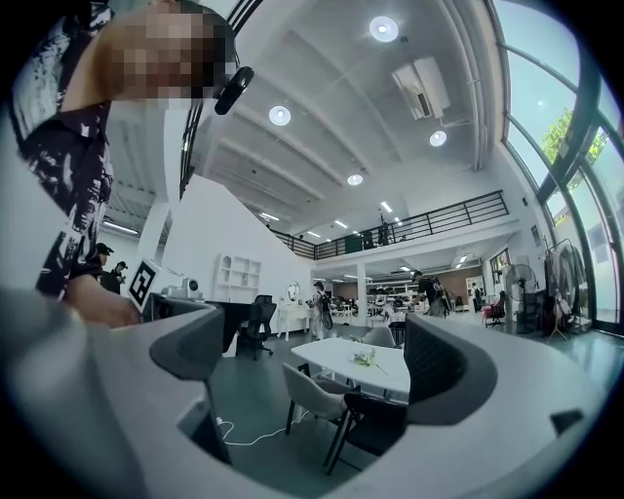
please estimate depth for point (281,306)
It's about 4208 millimeters away.
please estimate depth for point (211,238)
It's about 3176 millimeters away.
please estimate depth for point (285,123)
It's about 3503 millimeters away.
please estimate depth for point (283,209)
It's about 7424 millimeters away.
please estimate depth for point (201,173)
It's about 4503 millimeters away.
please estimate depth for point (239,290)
It's about 3397 millimeters away.
